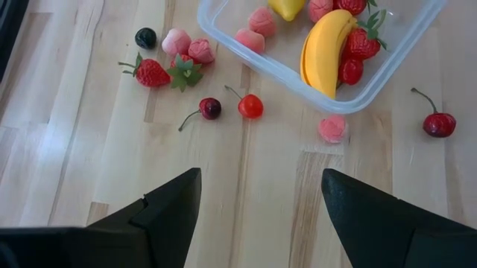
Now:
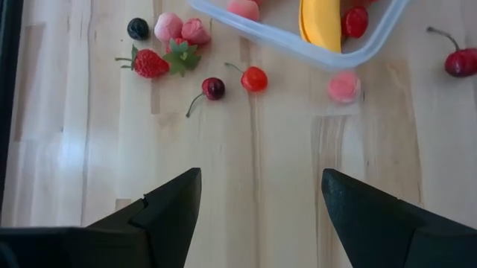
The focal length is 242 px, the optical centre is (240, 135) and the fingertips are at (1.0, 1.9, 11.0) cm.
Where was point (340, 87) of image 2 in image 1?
[330, 128]
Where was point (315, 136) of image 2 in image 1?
[300, 170]
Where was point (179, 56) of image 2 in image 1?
[183, 73]
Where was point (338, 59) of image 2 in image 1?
[332, 105]
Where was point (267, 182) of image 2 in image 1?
[249, 207]
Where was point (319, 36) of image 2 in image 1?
[318, 81]
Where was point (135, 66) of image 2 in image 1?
[137, 73]
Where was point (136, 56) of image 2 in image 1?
[139, 64]
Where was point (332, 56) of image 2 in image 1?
[326, 100]
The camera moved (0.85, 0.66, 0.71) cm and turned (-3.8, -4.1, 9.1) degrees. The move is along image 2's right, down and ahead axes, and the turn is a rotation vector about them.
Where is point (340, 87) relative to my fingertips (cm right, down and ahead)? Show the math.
Same point in image 1: (330, 128)
Lens distortion: small
Without the rotation = (330, 128) rotated by (3.8, 4.1, -9.1) degrees = (347, 95)
Parallax in y = 95 - 87 = 8 px, too small to triangulate
Estimated depth ≈ 20.9 cm
Right of the camera = (x - centre x) * depth / focal length = (340 - 240) * 20.9 / 242 = 8.6 cm
Down from the camera = (y - centre y) * depth / focal length = (87 - 135) * 20.9 / 242 = -4.1 cm
From the fingertips = (right, down, depth) - fingertips = (8.6, -4.1, 20.9) - (1.0, 1.9, 11.0) = (7.6, -6.0, 9.9) cm
Is that point where the fingertips would close? no
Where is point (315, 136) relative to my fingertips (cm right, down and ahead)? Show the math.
Same point in image 1: (300, 170)
Lens distortion: small
Without the rotation = (300, 170) rotated by (3.8, 4.1, -9.1) degrees = (322, 143)
Parallax in x = 322 - 315 = 7 px, too small to triangulate
Estimated depth ≈ 22.6 cm
Right of the camera = (x - centre x) * depth / focal length = (315 - 240) * 22.6 / 242 = 7.0 cm
Down from the camera = (y - centre y) * depth / focal length = (136 - 135) * 22.6 / 242 = 0.1 cm
From the fingertips = (right, down, depth) - fingertips = (7.0, 0.1, 22.6) - (1.0, 1.9, 11.0) = (6.0, -1.8, 11.6) cm
Is that point where the fingertips would close? no
